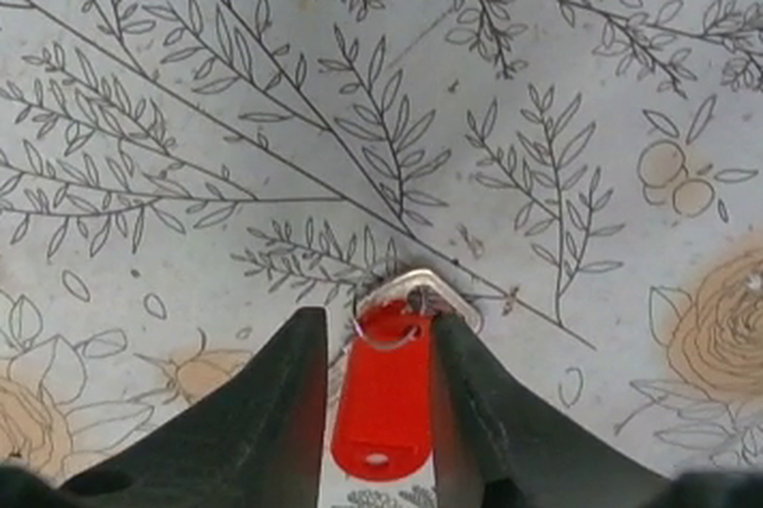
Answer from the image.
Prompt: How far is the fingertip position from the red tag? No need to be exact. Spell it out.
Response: Thirty-nine millimetres.

